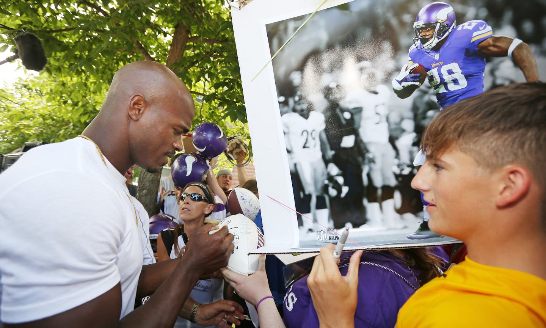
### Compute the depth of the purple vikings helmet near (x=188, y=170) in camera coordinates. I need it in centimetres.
~224.7 cm.

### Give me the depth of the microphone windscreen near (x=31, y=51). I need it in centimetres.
~206.6 cm.

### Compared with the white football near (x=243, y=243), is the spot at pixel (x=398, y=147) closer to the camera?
Yes.

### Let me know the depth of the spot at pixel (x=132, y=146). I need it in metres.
~1.026 m.

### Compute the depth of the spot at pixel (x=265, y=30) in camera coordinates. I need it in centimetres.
~86.0 cm.

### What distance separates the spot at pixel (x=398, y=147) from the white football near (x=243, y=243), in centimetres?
~47.6 cm.

